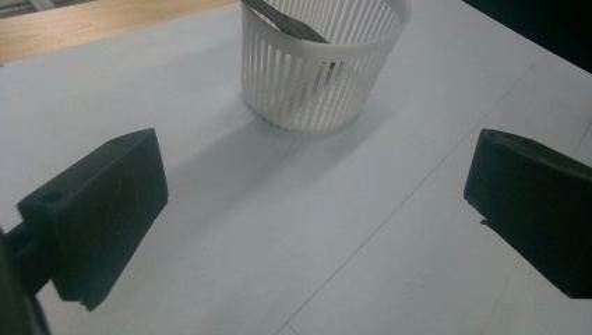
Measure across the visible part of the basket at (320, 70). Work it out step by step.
Physical span ≈ 11.1 cm
Edge pixels: (242, 66), (383, 66)
Apparent span = 383 - 242 = 141 px
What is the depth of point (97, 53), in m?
0.276
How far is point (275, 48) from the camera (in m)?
0.199
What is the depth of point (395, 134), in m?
0.292
